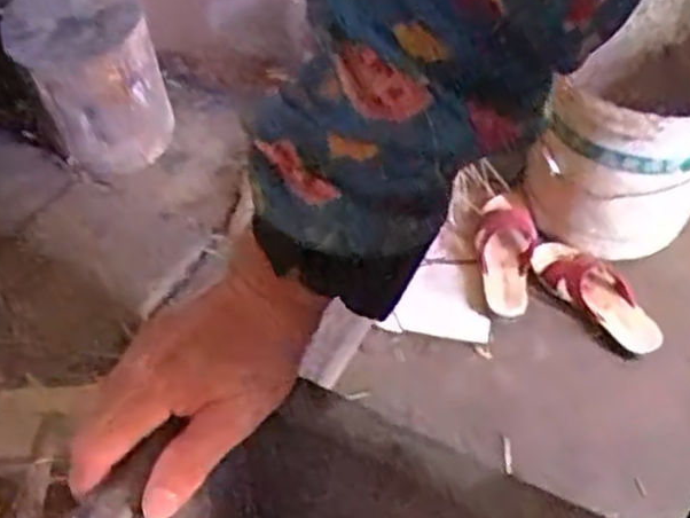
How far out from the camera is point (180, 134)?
56.09 inches

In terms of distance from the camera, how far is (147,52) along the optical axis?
129.8cm

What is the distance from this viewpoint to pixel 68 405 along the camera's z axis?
3.338 feet

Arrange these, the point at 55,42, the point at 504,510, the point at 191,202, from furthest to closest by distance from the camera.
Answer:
1. the point at 191,202
2. the point at 55,42
3. the point at 504,510

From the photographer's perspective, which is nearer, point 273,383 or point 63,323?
point 273,383

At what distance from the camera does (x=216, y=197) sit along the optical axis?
1.42 meters

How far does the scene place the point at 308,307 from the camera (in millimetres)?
391

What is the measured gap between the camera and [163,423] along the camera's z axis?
14.77 inches

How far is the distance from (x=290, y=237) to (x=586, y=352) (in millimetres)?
1032

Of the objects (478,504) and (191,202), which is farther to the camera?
(191,202)

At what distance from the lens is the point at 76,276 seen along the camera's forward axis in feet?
4.27

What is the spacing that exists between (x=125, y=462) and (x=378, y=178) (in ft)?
0.56

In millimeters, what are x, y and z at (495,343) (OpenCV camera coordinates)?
(231, 130, 1315)

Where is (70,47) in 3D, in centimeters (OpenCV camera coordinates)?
(-40.4, -31.1, 123.7)

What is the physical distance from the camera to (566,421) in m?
1.25

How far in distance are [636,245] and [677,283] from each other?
0.09 meters

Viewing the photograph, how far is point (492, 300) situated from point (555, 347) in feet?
0.39

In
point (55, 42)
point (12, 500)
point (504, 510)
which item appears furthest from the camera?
point (55, 42)

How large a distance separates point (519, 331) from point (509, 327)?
18mm

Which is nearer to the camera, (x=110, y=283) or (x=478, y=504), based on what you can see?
(x=478, y=504)

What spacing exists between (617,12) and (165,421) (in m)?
0.25

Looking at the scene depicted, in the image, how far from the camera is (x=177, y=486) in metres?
0.37

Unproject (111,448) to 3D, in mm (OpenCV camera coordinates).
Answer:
(-106, 86, 377)
